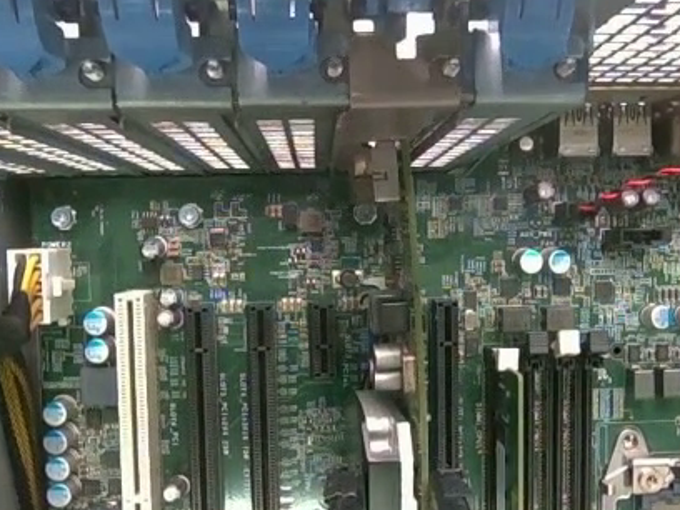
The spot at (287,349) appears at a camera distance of 22.3 cm.
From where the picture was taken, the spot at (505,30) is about 10.3 cm away.
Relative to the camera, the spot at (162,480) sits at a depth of 22.0 cm.
